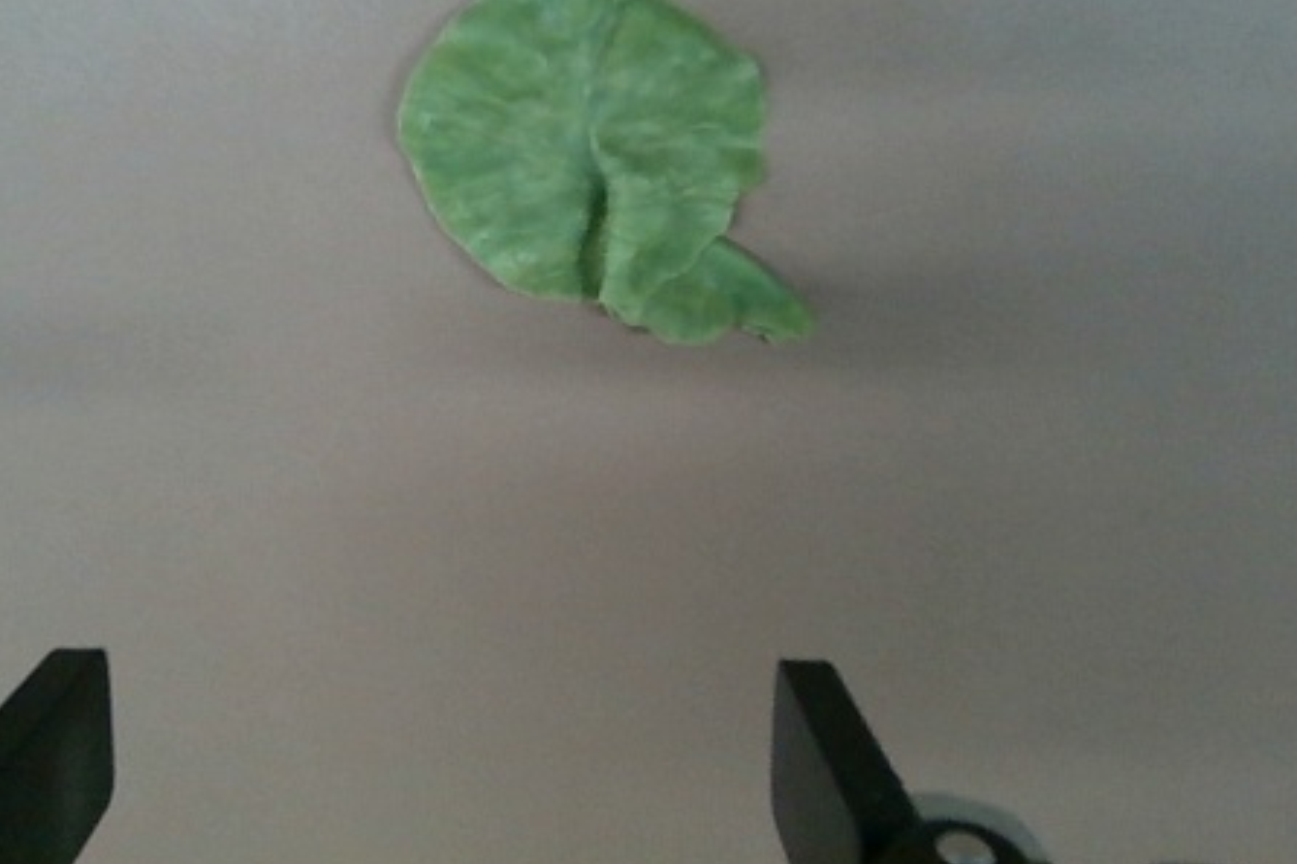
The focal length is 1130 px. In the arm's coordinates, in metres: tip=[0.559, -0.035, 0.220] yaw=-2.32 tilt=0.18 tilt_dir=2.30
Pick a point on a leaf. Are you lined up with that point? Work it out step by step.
Leaf: pixel (580, 123)
Spot straight below the gripper: (494, 300)
Error right in the picture ≈ 0.029 m
Error up in the picture ≈ 0.060 m
Picture right, in the arm's axes = (cos(yaw), sin(yaw)) = (cos(-2.32), sin(-2.32)) = (-0.681, -0.732)
Picture up, in the arm's axes = (-sin(yaw), cos(yaw)) = (0.732, -0.681)
Move = error right × picture right + error up × picture up = 0.029 × (-0.681, -0.732) + 0.060 × (0.732, -0.681) = (0.024, -0.062) m
New position = tip + move = (0.559, -0.035) + (0.024, -0.062) = (0.583, -0.097) m
Length of the move = √(0.024² + (-0.062)²) = 0.066 m
Lined up (within 0.02 m)? 0.066 ≥ 0.02, so no
